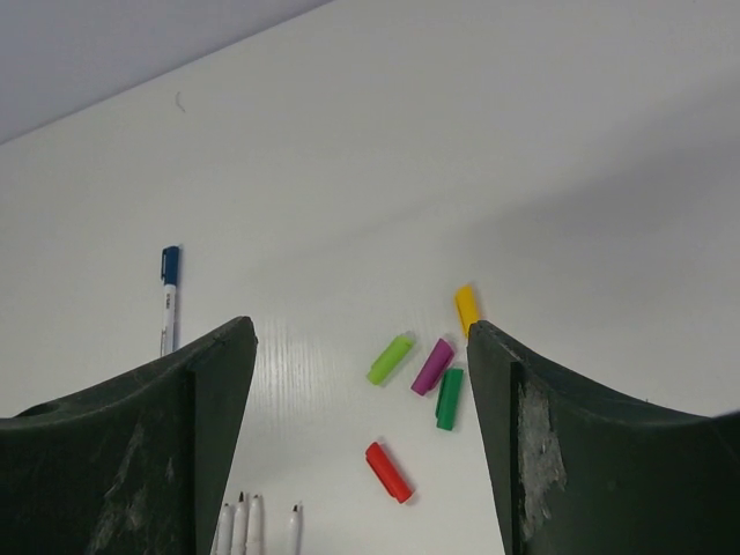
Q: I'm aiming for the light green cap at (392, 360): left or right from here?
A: Confirmed: right.
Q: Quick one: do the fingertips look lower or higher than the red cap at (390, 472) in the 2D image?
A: In the 2D image, the fingertips appear higher than the red cap at (390, 472).
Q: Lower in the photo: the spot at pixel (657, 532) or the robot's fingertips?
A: The spot at pixel (657, 532) is lower in the photo.
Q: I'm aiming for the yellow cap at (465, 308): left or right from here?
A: Confirmed: right.
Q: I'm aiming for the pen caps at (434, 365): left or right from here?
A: Confirmed: right.
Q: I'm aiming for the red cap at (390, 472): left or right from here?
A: Confirmed: right.
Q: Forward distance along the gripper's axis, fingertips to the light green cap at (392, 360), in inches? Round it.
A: It's 3 in.
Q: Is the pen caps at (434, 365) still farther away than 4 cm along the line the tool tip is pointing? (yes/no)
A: Yes.
